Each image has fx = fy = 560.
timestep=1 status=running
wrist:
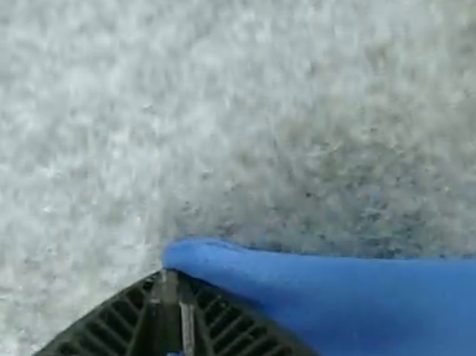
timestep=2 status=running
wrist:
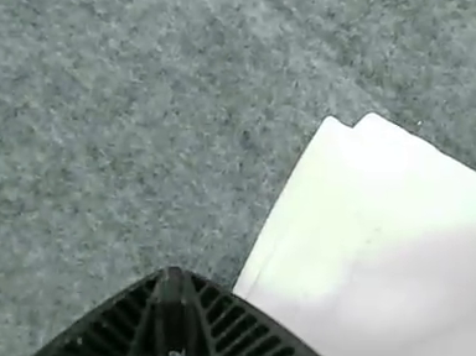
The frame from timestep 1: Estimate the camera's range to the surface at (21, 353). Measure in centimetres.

12.5

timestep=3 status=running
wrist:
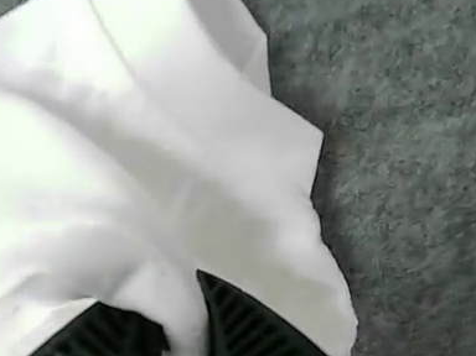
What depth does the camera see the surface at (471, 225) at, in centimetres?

15.8

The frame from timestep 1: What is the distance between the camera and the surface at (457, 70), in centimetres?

10.5

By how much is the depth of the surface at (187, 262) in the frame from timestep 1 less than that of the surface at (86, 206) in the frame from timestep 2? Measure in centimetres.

2.9

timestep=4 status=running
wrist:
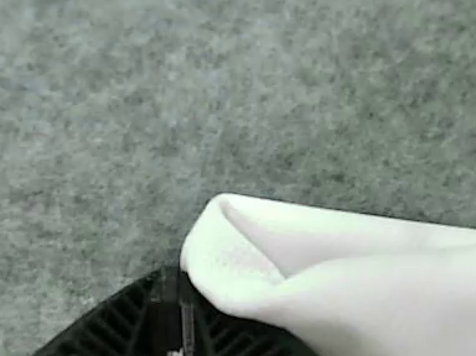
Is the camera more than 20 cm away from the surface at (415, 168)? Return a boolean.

False

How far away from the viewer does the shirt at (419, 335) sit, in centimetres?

11.1

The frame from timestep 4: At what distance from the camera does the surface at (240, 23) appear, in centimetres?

10.3

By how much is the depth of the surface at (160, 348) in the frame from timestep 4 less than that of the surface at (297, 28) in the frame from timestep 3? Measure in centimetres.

2.5

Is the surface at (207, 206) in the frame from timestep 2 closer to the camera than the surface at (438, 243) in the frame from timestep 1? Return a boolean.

False

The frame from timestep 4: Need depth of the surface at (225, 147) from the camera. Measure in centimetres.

11.0

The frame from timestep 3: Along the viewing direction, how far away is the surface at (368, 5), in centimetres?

13.7

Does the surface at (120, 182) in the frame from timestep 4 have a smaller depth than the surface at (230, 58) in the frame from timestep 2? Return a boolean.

True

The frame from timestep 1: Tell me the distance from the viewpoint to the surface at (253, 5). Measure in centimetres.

9.8

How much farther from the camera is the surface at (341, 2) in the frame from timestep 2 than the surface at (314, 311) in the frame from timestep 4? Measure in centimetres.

5.3

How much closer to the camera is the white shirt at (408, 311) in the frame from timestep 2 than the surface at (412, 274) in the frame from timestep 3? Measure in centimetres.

2.6

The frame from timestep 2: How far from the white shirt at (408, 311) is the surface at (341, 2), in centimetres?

8.4

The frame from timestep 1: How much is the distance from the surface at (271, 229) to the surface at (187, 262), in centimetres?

1.8

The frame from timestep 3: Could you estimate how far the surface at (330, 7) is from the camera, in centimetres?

13.7

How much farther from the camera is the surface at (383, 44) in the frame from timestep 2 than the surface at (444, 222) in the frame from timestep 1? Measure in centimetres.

4.0

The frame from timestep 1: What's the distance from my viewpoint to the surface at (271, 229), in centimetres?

11.5

